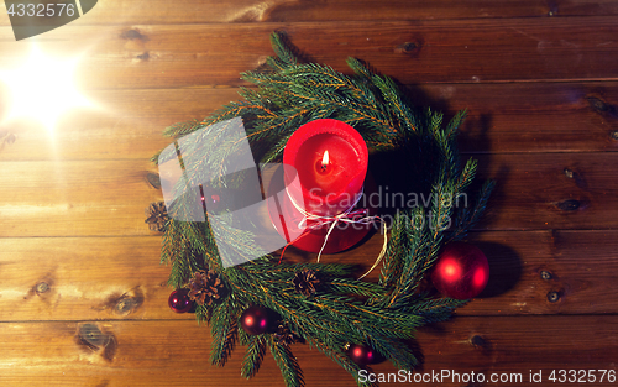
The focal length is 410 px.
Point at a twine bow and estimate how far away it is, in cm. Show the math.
Pixel: (340, 218)
Edges: (289, 199), (387, 235)
Apparent span = sqrt((387 - 289)**2 + (235 - 199)**2) = 104 px
Actual span ~ 11.1 cm
Distance = focal length * actual span / apparent span = 410 * 11.1 / 104 = 43.8 cm
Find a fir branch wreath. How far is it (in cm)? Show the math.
Pixel: (329, 286)
Edges: (284, 380), (381, 76)
Apparent span = sqrt((381 - 284)**2 + (380 - 76)**2) = 319 px
Actual span ~ 37.8 cm
Distance = focal length * actual span / apparent span = 410 * 37.8 / 319 = 48.6 cm
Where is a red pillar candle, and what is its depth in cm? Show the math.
Pixel: (321, 186)
Edges: (312, 251), (331, 120)
Apparent span = sqrt((331 - 312)**2 + (251 - 120)**2) = 132 px
Actual span ~ 13.0 cm
Distance = focal length * actual span / apparent span = 410 * 13.0 / 132 = 40.4 cm
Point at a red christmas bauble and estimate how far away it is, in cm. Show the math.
Pixel: (460, 271)
Edges: (439, 291), (482, 252)
Apparent span = sqrt((482 - 439)**2 + (291 - 252)**2) = 58 px
Actual span ~ 6.5 cm
Distance = focal length * actual span / apparent span = 410 * 6.5 / 58 = 45.9 cm
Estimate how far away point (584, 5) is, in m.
0.605
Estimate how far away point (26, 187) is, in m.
0.571
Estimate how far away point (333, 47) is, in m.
0.601
